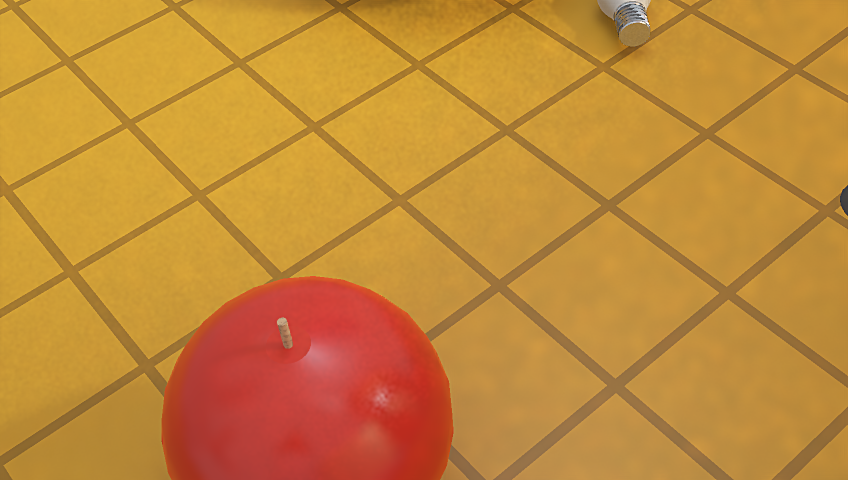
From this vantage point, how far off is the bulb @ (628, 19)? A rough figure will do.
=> The camera is 43 cm from the bulb @ (628, 19).
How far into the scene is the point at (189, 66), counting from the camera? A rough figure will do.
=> Close to 46 cm.
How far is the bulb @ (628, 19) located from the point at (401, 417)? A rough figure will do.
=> Around 24 cm.
